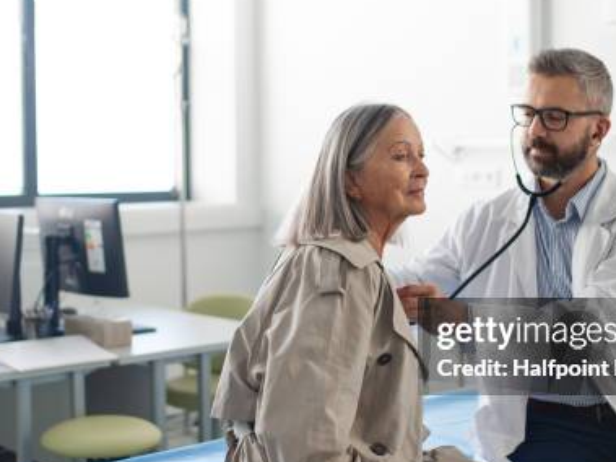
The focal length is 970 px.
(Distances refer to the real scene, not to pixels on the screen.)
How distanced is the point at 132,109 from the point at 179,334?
207cm

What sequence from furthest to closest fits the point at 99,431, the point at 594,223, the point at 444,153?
1. the point at 444,153
2. the point at 99,431
3. the point at 594,223

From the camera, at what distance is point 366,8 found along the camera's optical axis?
441 centimetres

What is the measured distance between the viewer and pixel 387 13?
431cm

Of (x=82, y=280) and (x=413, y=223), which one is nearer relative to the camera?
(x=82, y=280)

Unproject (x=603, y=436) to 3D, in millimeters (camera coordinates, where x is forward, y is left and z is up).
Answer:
(2083, -637, -443)

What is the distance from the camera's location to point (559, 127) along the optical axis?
2.15m

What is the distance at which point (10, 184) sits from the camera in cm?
457

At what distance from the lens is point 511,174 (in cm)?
377

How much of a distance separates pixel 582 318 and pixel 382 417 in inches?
25.7

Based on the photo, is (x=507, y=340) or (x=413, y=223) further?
(x=413, y=223)

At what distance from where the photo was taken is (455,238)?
240 cm

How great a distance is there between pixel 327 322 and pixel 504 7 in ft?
8.24

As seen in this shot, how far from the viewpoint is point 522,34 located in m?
3.65

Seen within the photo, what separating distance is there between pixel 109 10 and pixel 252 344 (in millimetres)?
3705

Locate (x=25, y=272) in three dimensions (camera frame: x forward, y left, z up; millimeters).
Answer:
(3489, 1008, -148)

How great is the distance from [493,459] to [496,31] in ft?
7.12

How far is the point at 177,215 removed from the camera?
15.5 feet

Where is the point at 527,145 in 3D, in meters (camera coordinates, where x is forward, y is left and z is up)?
(2.19, -0.50, 0.19)

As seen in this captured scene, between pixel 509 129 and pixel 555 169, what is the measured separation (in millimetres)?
1666

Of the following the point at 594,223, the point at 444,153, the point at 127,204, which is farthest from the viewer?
the point at 127,204

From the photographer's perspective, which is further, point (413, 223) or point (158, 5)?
point (158, 5)

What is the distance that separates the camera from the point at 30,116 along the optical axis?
15.0ft
